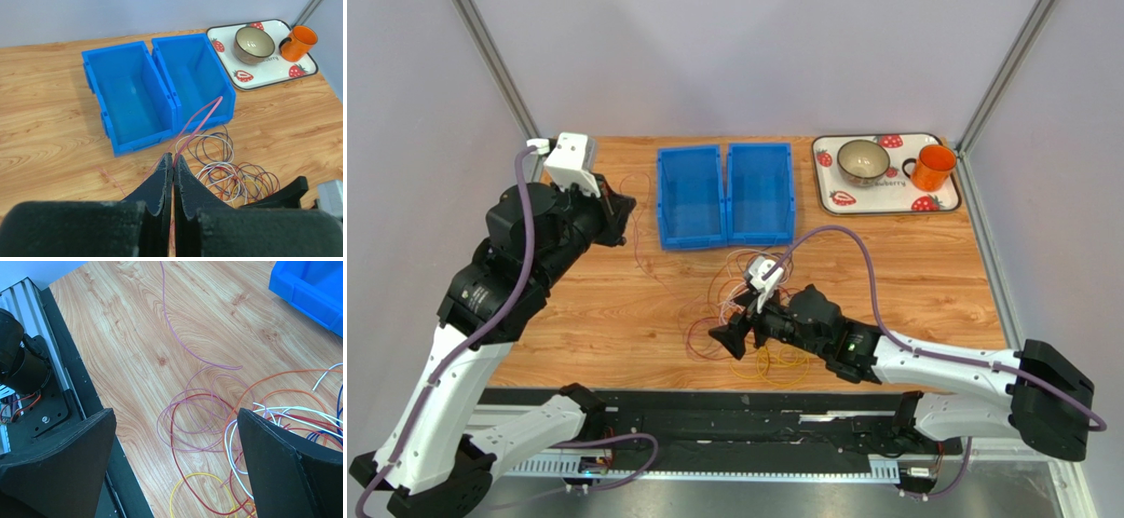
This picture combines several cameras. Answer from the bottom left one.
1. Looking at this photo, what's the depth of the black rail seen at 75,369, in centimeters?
around 41.3 cm
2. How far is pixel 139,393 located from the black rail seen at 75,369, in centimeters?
around 14.1 cm
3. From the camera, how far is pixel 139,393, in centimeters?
around 35.5 cm
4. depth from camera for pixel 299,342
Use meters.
around 0.329 m
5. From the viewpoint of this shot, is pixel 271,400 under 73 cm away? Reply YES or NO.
YES
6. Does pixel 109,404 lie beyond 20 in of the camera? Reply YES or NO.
NO
